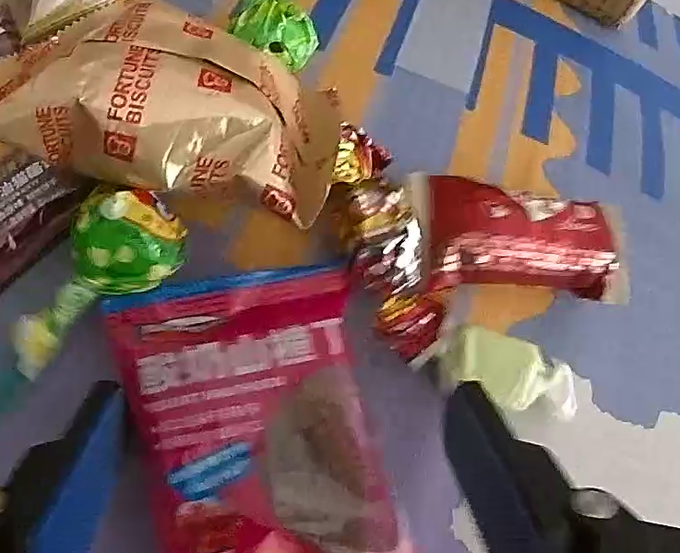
<question>Could you estimate how far the spot at pixel (595, 206) is from the camera, in cm?</question>
<answer>14.1 centimetres, roughly.</answer>
<question>Need depth of the spot at pixel (281, 486) from the camera. Give it in cm.</question>
<answer>10.5 centimetres.</answer>
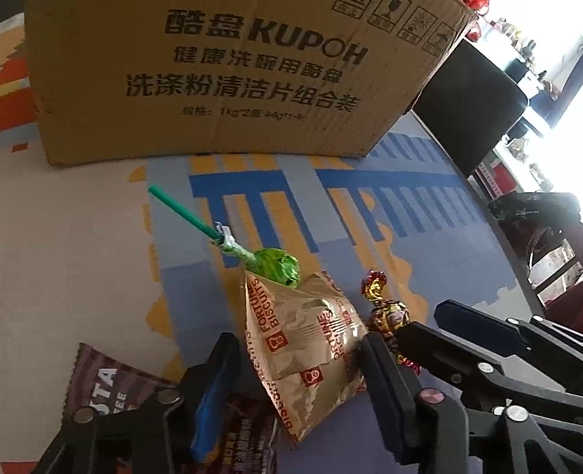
<question>Could you estimate how far the spot at pixel (150, 214) is from the camera, in cm?</question>
<answer>14.6 centimetres, roughly.</answer>
<question>Need depth of the spot at pixel (200, 17) from the camera. Give it in cm.</question>
<answer>9.8 centimetres.</answer>
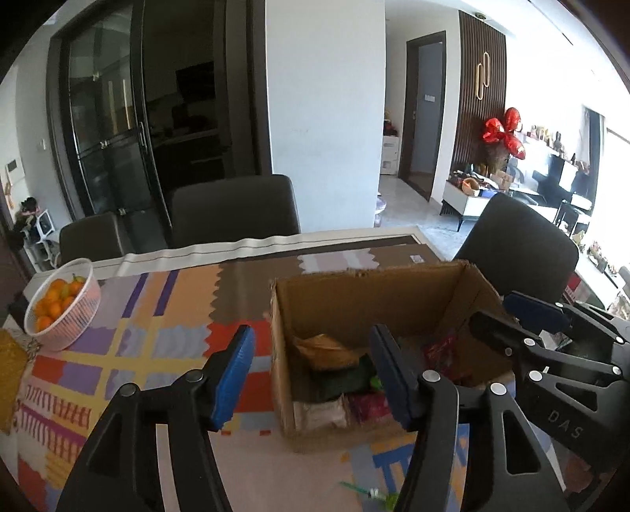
<question>Could you estimate how far the spot at pixel (118, 171) is from the camera, in cm?</question>
<answer>110.3 centimetres, roughly.</answer>
<question>Need depth of the spot at pixel (414, 92) from the camera. Give it in cm.</question>
<answer>243.4 centimetres.</answer>
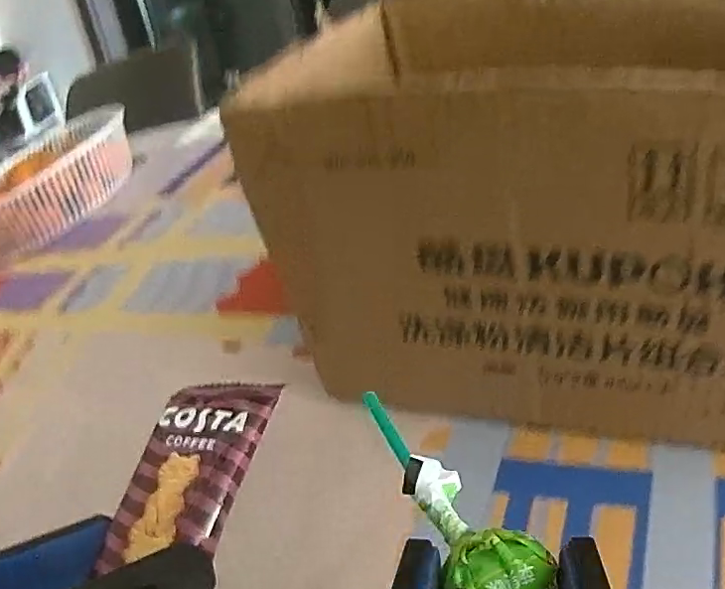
<question>Could you estimate how far the spot at pixel (118, 298) is from the camera, in cm?</question>
<answer>44.7 centimetres, roughly.</answer>
<question>Need depth of the spot at pixel (712, 182) from the camera. Give it in cm.</question>
<answer>14.1 centimetres.</answer>
